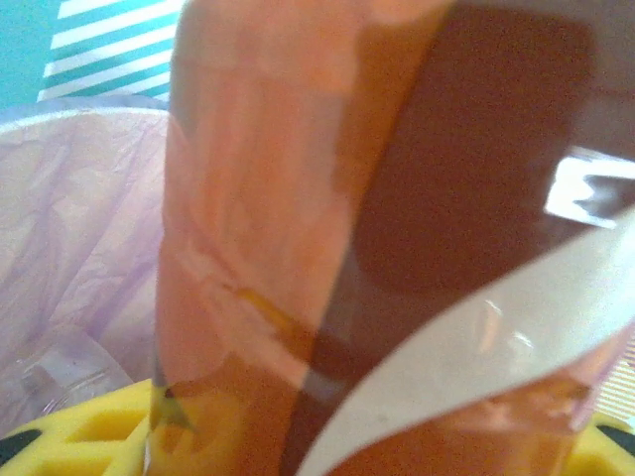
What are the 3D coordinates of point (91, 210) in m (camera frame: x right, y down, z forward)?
(-0.097, -0.013, 0.171)

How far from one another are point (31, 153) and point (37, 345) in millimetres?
137

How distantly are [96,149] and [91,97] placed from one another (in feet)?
0.093

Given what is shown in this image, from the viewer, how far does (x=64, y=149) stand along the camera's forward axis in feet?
0.464

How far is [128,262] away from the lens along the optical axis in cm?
20.4

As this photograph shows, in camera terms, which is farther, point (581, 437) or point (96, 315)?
point (96, 315)

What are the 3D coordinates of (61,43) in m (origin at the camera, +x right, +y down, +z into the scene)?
(-0.094, -0.074, 0.144)

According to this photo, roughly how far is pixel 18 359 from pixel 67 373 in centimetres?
3.0

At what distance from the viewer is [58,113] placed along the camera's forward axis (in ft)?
0.432

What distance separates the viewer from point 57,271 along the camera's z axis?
0.599 ft

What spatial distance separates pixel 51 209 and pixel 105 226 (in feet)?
0.092

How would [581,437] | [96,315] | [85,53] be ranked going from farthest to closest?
[96,315]
[85,53]
[581,437]

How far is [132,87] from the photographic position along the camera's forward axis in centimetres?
16.7

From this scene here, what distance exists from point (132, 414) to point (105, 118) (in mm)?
117

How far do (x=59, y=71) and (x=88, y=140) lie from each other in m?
0.032

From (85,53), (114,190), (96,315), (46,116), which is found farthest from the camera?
(96,315)

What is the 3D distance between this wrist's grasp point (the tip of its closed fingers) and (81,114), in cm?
12.4

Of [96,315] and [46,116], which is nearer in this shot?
[46,116]

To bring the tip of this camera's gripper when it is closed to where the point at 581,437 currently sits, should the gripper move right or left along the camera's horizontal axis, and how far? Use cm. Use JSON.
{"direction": "right", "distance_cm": 4.1}

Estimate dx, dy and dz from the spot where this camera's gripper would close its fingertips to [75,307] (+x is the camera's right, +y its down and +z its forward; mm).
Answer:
(-130, 3, 119)

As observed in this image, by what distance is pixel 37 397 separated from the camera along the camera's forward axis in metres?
0.222

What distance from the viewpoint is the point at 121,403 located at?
0.071 metres

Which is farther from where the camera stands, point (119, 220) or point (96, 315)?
point (96, 315)

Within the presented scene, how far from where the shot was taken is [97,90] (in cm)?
16.3

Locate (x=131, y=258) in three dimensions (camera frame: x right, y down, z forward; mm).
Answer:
(-94, 10, 203)

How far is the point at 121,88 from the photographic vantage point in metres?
0.166
